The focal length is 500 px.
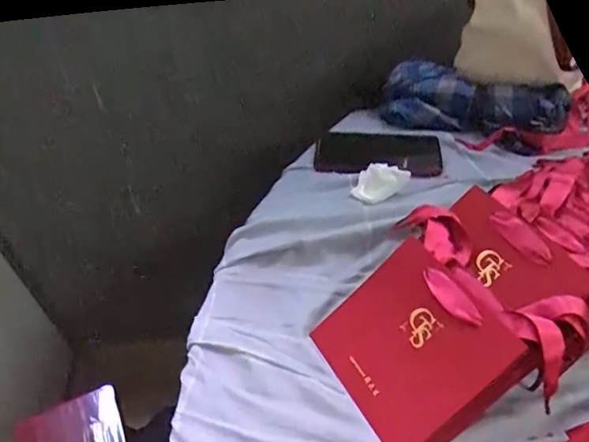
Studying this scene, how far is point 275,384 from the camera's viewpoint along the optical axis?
0.45 m

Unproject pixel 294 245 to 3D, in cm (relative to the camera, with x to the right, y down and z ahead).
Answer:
(0.0, 2.7, 54.9)

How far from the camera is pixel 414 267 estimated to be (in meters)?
0.45

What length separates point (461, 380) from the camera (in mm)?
399

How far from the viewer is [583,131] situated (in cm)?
67.2

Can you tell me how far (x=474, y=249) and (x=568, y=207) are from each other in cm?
14.2

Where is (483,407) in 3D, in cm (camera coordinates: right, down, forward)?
(15.3, 15.1, 40.3)

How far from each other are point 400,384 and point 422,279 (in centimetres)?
9.2

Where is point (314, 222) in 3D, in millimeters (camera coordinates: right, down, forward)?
(23, 1, 577)

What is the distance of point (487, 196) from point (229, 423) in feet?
1.02

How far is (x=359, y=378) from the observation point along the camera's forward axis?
1.463ft

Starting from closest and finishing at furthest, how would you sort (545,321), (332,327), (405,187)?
1. (545,321)
2. (332,327)
3. (405,187)

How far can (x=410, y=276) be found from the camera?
450 mm

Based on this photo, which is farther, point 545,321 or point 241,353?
point 241,353

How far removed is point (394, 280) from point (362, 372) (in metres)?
0.09

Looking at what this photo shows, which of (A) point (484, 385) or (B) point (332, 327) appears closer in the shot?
(A) point (484, 385)

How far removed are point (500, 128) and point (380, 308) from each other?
1.136 ft

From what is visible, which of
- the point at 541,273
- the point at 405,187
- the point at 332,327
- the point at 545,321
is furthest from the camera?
the point at 405,187

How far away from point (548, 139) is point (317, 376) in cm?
44.4

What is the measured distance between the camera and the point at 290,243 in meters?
0.55

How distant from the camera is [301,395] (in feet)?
1.44

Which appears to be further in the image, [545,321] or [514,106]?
[514,106]

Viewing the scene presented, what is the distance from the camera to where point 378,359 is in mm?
443
